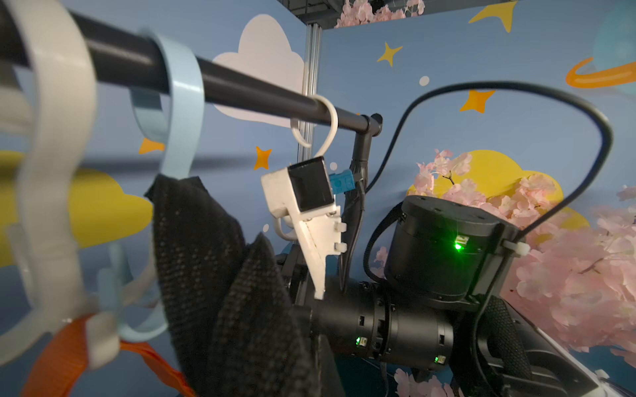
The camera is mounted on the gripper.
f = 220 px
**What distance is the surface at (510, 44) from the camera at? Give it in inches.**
17.9in

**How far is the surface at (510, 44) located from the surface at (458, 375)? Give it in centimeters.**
60.3cm

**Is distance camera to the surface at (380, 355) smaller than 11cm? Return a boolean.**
False

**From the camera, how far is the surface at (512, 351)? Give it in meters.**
0.142m

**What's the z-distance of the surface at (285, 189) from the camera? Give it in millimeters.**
147mm

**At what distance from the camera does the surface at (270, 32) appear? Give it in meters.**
0.518m

